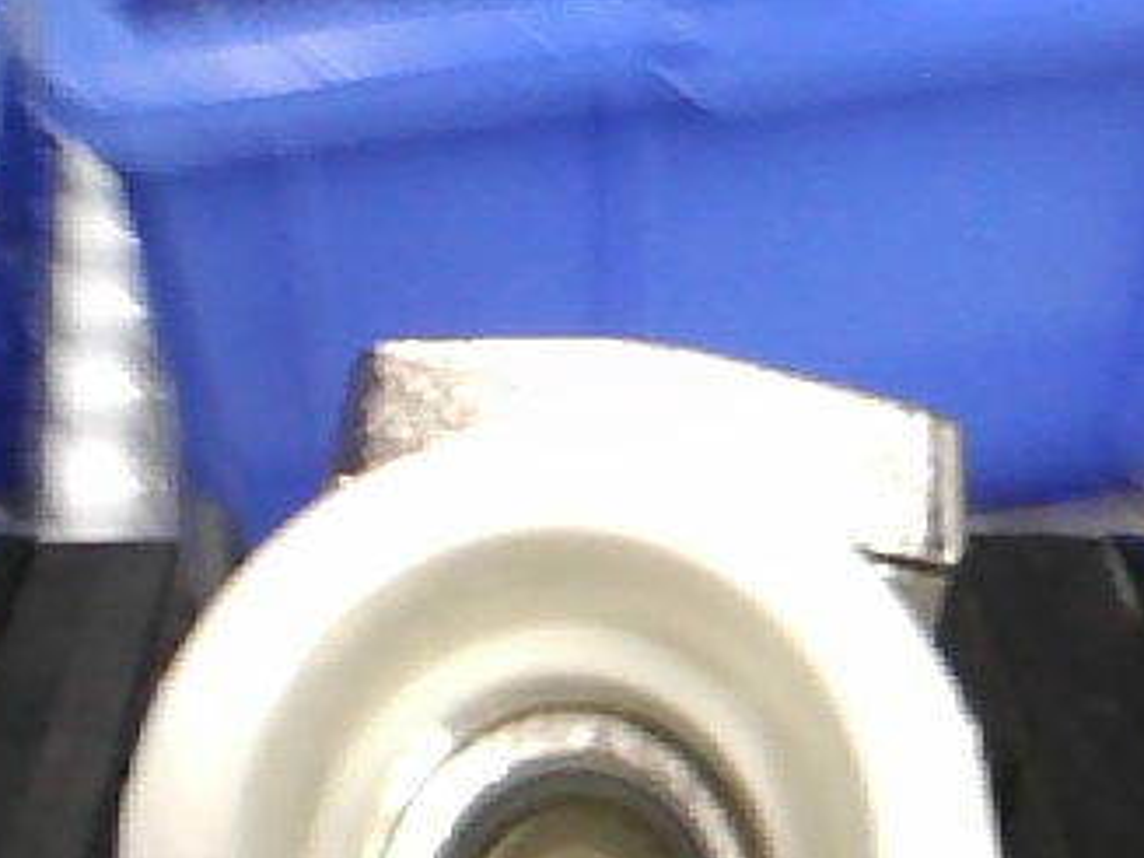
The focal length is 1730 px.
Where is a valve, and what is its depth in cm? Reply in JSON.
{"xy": [568, 810], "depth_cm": 9.7}
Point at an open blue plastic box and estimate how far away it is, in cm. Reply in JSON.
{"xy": [918, 211], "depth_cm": 36.4}
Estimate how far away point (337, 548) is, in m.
0.098
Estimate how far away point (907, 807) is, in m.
0.088
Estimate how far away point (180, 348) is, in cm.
37.6
